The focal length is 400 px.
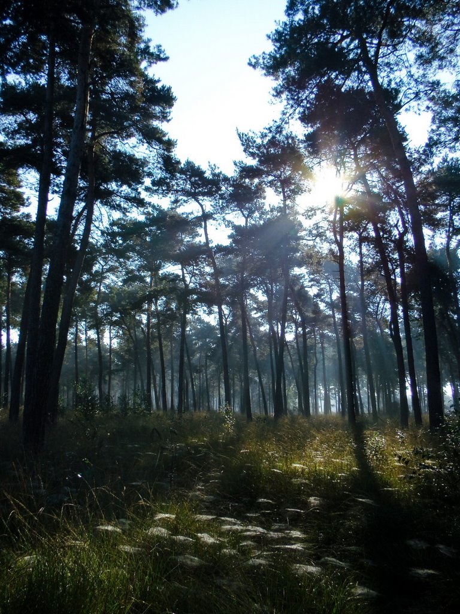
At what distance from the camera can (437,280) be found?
18.0m

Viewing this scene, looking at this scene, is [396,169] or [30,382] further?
[396,169]

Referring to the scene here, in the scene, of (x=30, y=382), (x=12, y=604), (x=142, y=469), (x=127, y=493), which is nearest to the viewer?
(x=12, y=604)

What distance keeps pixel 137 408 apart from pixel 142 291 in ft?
38.8

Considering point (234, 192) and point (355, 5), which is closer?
point (355, 5)

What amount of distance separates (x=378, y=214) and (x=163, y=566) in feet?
53.4

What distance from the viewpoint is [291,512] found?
4.51 metres

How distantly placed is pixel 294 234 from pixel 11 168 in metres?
13.7

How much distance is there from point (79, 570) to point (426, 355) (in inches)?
394

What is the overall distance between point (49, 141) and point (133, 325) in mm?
23180

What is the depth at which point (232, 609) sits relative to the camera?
2340 mm

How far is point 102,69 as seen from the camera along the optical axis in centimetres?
1103

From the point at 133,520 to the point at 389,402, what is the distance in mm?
36296

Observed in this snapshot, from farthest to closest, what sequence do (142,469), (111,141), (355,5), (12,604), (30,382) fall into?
(111,141), (355,5), (30,382), (142,469), (12,604)

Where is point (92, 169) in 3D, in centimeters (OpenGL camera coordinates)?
(-442, 442, -1287)

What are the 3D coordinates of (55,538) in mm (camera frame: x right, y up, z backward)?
(-1405, -1858, -3223)

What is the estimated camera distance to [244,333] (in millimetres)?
22891

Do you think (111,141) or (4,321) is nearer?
(111,141)

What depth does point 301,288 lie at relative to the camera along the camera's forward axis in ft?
86.6

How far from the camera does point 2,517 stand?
3410 mm

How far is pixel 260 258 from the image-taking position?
23094 millimetres

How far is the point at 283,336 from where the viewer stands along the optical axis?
68.4ft

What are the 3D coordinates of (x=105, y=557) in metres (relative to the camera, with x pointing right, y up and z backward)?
(-0.89, -1.79, -2.86)
